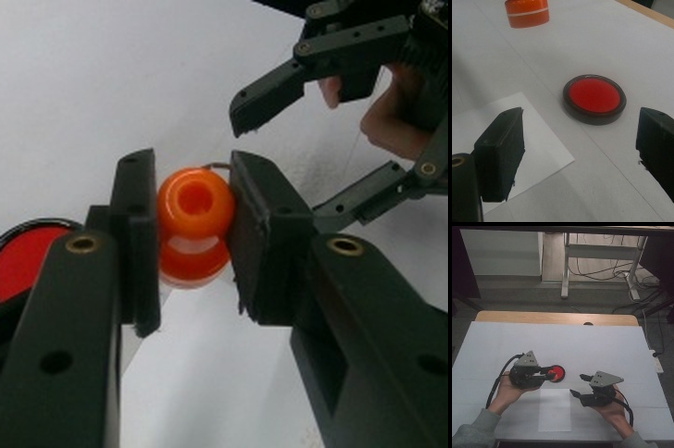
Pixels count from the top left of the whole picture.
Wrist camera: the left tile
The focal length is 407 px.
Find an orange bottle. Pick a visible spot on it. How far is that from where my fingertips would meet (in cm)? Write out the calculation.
Where the fingertips would meet: pixel (182, 206), depth: about 10.8 cm
Orange bottle: pixel (194, 224), depth: about 10.4 cm
Forward = object depth - fingertip depth = 10.4 - 10.8 = -0.4 cm
Right of the fingertips: about 0.3 cm
Down from the fingertips: about 0.5 cm
Distance = sqrt(forward^2 + right^2 + down^2) = sqrt((-0.4)^2 + 0.3^2 + 0.5^2) = 0.7 cm
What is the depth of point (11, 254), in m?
0.22
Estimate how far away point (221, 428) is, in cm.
18.8
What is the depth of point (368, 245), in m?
0.08
